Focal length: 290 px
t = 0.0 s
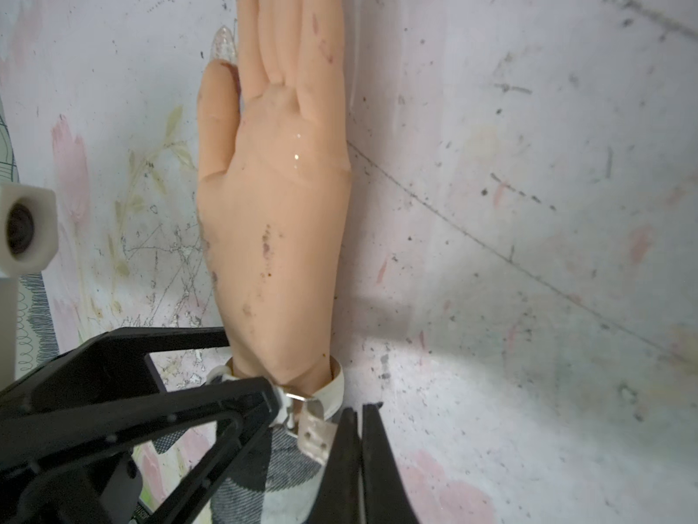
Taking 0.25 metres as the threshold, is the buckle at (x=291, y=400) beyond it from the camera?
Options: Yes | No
No
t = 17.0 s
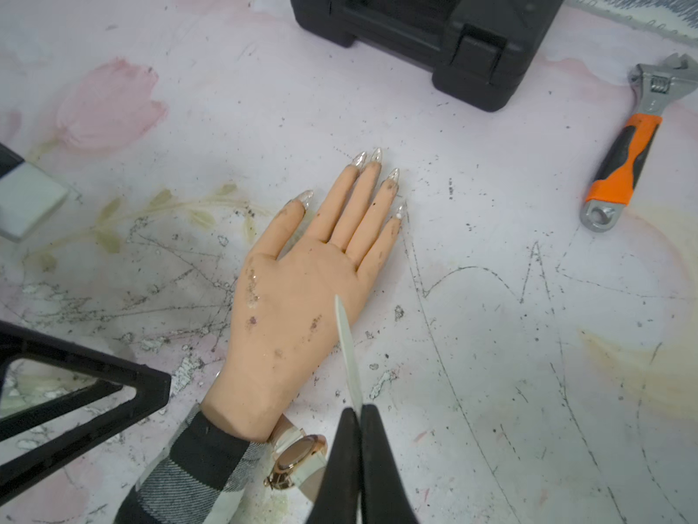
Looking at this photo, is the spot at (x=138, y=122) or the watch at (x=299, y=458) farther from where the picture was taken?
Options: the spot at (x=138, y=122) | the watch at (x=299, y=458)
the spot at (x=138, y=122)
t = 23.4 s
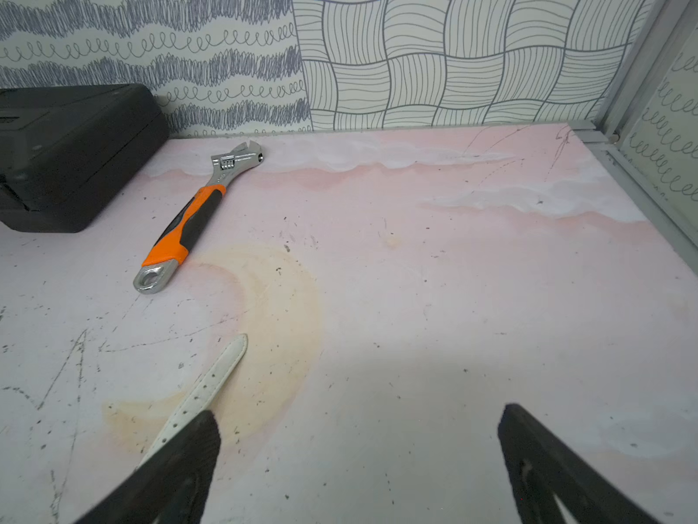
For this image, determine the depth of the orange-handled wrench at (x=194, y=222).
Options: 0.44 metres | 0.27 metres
0.27 metres
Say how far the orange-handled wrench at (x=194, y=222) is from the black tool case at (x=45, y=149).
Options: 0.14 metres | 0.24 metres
0.14 metres
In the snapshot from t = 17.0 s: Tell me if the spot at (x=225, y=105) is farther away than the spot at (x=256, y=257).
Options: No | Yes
Yes
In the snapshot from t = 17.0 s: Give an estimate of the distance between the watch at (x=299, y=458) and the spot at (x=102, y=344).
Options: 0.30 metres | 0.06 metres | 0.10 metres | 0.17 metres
0.17 metres
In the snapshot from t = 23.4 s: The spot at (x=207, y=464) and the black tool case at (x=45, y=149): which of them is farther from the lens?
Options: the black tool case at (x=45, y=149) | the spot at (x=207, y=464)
the black tool case at (x=45, y=149)
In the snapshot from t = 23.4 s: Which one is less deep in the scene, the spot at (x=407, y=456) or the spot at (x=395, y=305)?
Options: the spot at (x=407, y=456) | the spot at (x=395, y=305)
the spot at (x=407, y=456)
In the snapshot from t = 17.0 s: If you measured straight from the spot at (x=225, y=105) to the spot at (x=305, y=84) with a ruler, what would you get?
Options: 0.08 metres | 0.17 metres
0.08 metres
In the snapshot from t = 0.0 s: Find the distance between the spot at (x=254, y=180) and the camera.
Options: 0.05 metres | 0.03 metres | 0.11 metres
0.11 metres
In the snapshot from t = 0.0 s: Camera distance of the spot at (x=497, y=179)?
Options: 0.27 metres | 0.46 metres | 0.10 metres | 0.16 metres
0.10 metres
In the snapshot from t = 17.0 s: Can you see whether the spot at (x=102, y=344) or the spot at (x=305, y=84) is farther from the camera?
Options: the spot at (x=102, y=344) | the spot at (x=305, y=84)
the spot at (x=305, y=84)
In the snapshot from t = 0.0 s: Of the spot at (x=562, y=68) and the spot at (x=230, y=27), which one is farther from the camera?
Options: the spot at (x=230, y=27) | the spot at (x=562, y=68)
the spot at (x=230, y=27)
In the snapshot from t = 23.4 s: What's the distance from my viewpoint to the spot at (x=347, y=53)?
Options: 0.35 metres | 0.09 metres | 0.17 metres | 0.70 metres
0.35 metres
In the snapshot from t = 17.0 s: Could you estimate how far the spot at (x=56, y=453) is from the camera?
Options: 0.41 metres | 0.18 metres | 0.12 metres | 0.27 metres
0.12 metres
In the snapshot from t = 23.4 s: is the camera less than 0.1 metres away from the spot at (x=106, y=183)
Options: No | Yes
No
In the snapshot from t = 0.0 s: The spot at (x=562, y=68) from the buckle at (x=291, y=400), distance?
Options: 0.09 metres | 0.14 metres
0.14 metres
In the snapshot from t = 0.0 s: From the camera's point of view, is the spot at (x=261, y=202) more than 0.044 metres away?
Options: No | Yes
Yes
